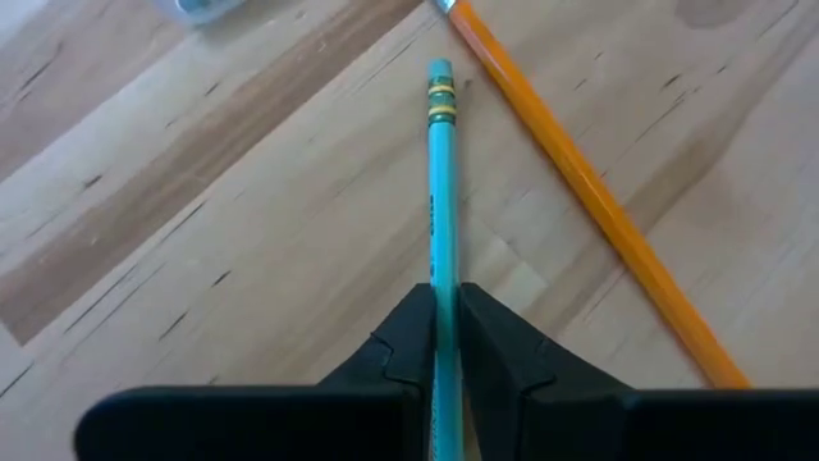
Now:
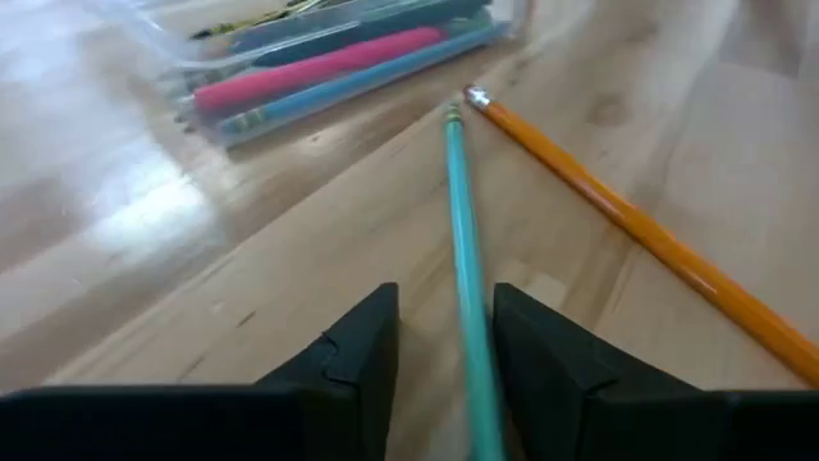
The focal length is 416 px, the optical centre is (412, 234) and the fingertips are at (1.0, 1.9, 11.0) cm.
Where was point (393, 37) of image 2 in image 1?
out of view
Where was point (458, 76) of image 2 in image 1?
out of view
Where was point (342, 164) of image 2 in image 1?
[325, 71]
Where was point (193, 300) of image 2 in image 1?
[171, 249]
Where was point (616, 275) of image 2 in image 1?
[596, 287]
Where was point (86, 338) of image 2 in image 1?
[81, 278]
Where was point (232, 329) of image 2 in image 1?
[209, 286]
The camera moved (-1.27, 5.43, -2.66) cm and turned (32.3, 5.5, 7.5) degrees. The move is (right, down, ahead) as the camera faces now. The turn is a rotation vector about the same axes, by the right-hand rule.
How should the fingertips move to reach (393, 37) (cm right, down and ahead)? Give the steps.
Match in image 1: out of view, so can't triangulate
Estimated depth: about 21.3 cm
Right of the camera = (x - centre x) * depth / focal length = (393 - 412) * 21.3 / 416 = -1.0 cm
Down from the camera = (y - centre y) * depth / focal length = (37 - 234) * 21.3 / 416 = -10.1 cm
Offset = (right, down, depth) - fingertips = (-1.0, -10.1, 21.3) - (1.0, 1.9, 11.0) = (-2.0, -12.0, 10.3) cm
Between the fingers? no
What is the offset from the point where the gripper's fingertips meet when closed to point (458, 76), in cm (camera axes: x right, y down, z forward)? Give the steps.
Match in image 1: out of view, so can't triangulate
Estimated depth: about 20.8 cm
Right of the camera = (x - centre x) * depth / focal length = (458 - 412) * 20.8 / 416 = 2.3 cm
Down from the camera = (y - centre y) * depth / focal length = (76 - 234) * 20.8 / 416 = -7.9 cm
Offset = (right, down, depth) - fingertips = (2.3, -7.9, 20.8) - (1.0, 1.9, 11.0) = (1.3, -9.8, 9.8) cm
Between the fingers? no
